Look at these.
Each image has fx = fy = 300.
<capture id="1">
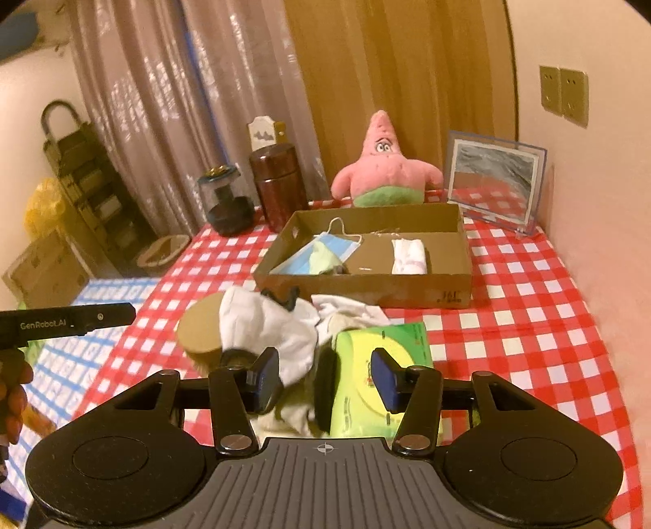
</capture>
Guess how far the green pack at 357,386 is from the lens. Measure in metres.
about 0.269 m

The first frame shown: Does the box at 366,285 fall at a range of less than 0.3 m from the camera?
no

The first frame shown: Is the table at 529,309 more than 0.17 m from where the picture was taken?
yes

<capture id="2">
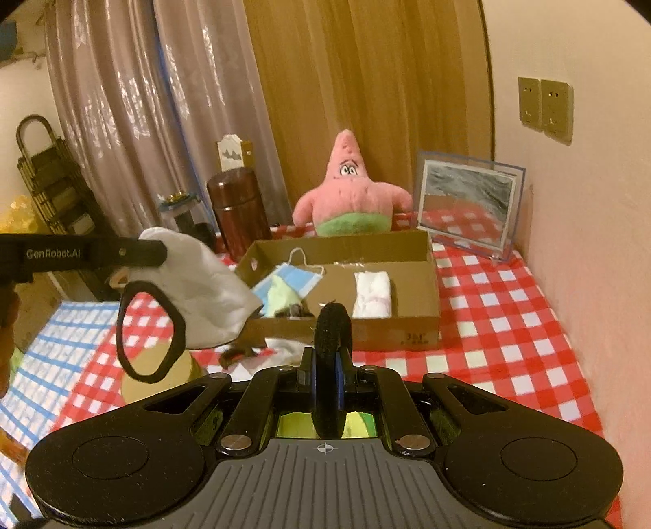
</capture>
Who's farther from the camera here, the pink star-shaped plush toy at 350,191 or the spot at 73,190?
the spot at 73,190

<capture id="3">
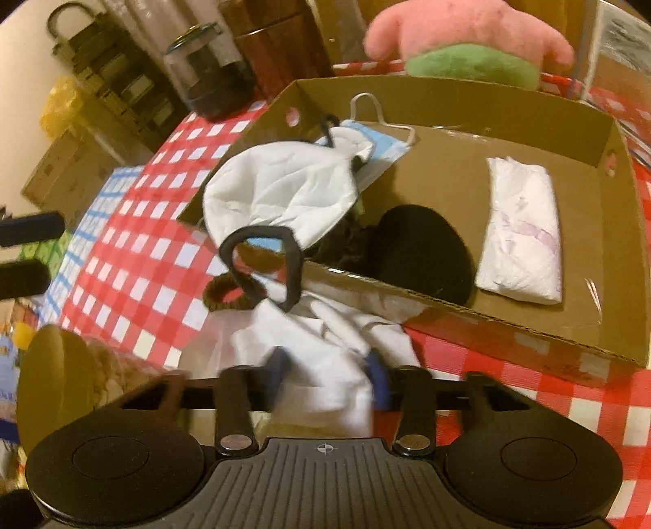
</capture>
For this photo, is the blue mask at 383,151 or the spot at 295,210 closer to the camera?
the spot at 295,210

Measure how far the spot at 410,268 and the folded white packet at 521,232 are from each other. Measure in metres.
about 0.083 m

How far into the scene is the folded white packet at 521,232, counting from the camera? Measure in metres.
about 0.172 m

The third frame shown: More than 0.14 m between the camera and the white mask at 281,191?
yes

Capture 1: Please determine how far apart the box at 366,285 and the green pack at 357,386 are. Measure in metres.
about 0.190 m

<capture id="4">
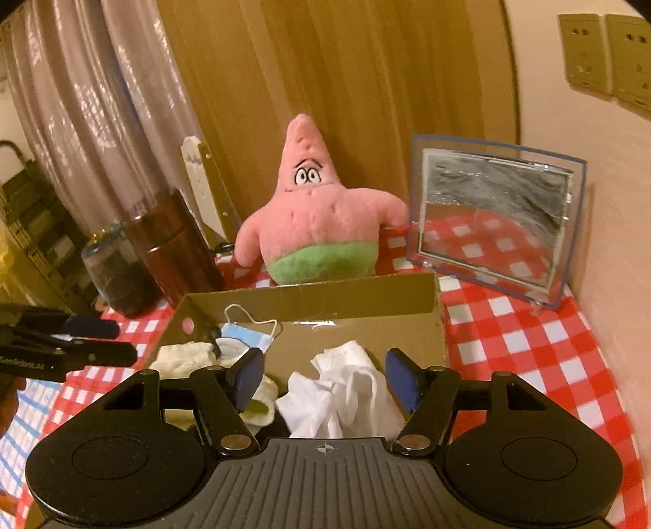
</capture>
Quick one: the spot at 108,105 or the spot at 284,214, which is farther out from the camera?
the spot at 108,105

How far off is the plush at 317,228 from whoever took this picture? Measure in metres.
about 0.355 m

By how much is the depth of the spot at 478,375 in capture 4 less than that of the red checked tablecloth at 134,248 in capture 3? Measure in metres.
0.079 m

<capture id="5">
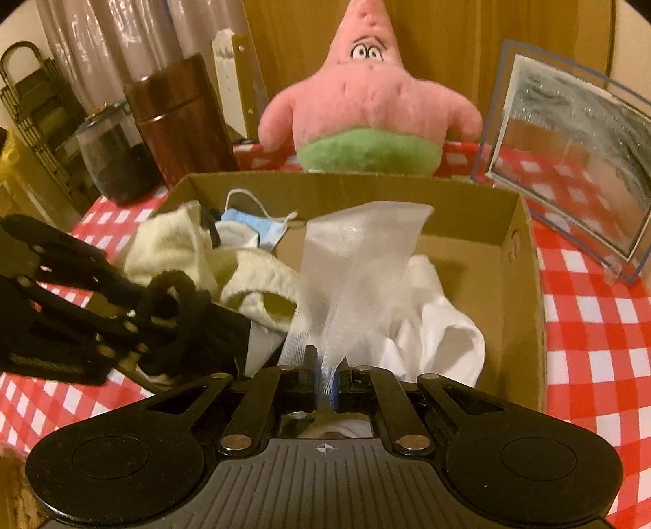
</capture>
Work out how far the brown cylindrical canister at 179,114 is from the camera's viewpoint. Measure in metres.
about 0.289 m

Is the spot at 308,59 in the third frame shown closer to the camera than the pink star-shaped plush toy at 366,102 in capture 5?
no

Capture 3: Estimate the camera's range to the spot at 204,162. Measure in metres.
about 0.386 m

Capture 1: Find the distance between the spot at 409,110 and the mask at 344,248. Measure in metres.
about 0.367 m

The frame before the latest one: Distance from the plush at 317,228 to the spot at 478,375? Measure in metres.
about 0.243 m

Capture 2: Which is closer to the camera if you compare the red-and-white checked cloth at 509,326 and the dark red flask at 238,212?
the red-and-white checked cloth

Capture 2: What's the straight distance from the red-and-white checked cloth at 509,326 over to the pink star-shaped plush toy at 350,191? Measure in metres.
about 0.366 m

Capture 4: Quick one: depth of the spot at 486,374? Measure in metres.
about 0.271 m

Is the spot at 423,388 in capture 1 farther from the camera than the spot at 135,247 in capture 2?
no

